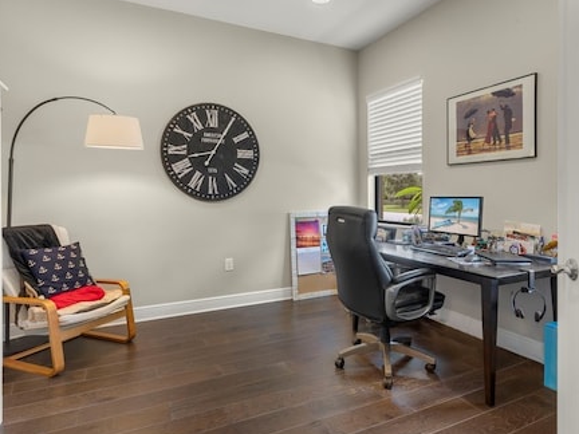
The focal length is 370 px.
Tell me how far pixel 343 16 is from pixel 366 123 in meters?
1.18

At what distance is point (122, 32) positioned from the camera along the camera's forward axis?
10.7 ft

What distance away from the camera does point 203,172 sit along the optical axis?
3596 mm

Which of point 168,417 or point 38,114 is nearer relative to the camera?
point 168,417

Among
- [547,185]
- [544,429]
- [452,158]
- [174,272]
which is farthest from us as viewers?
[174,272]

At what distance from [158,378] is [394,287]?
1569 millimetres

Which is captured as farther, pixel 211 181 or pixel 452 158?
pixel 211 181

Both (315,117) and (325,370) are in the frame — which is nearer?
(325,370)

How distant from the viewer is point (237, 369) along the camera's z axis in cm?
250

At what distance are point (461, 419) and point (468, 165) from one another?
185 centimetres

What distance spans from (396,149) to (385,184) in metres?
0.49

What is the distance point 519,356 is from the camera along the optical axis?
8.28ft

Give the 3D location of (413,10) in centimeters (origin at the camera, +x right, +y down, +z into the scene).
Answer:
(114, -189, 322)

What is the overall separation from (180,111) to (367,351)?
2634mm

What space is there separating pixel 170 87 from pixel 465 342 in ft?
10.9

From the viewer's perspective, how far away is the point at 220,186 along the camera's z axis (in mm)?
3673

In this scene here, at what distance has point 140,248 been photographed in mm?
3441

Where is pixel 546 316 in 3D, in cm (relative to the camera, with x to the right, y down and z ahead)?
(171, 66, 239)

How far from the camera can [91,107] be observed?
3.22m

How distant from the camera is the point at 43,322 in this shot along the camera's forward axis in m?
2.52

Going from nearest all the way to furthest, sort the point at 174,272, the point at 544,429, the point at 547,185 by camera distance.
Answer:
the point at 544,429 < the point at 547,185 < the point at 174,272

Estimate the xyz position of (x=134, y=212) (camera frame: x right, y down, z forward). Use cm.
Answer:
(-137, -5, 341)

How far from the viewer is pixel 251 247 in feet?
12.6
